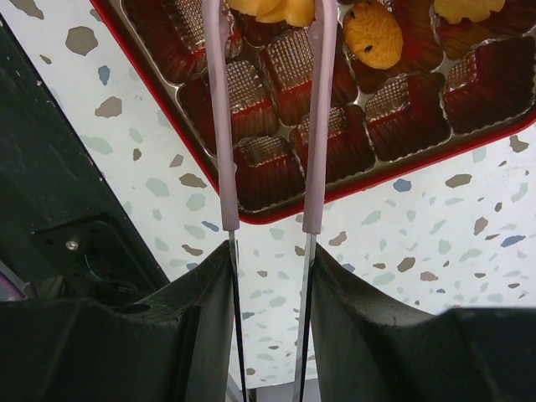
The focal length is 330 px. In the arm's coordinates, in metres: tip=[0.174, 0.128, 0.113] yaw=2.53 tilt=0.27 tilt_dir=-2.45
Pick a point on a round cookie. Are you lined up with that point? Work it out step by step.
Round cookie: pixel (373, 33)
Spot straight below the gripper: (262, 146)
Gap right in the image ≈ 0.056 m
Gap up in the image ≈ 0.077 m
Image right, in the arm's axes = (cos(yaw), sin(yaw)) = (cos(2.53), sin(2.53)) = (-0.819, 0.574)
Image up, in the arm's axes = (-sin(yaw), cos(yaw)) = (-0.574, -0.819)
Move = gap right × image right + gap up × image up = 0.056 × (-0.819, 0.574) + 0.077 × (-0.574, -0.819) = (-0.090, -0.031) m
Target = tip + move = (0.174, 0.128) + (-0.090, -0.031) = (0.084, 0.097) m
Length of the move = √((-0.090)² + (-0.031)²) = 0.095 m
Lined up (within 0.02 m)? 0.095 ≥ 0.02, so no
